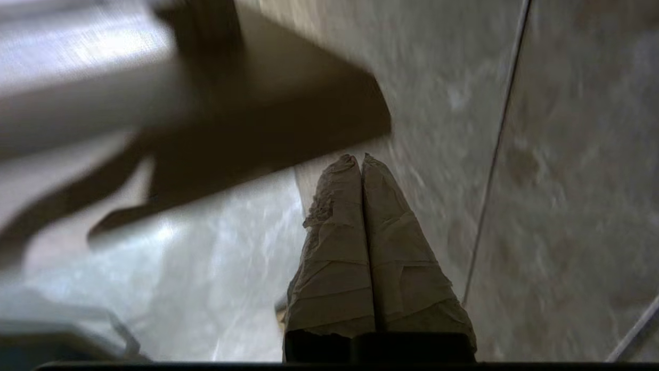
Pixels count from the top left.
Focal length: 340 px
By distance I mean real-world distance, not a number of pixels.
Straight-line distance, the spot at column 619, row 213 to the spot at column 521, row 308: 3.7 inches.
From where the picture was taken, the spot at column 521, row 308 is about 7.8 inches away.
The straight-line distance between the spot at column 303, row 13 and the spot at column 647, row 266 is 13.7 inches.
Between the spot at column 491, row 341 and the spot at column 619, row 213, the one lying at greater depth is the spot at column 491, row 341.
In this image, the depth of the spot at column 247, row 294 is roughly 32.4 inches.
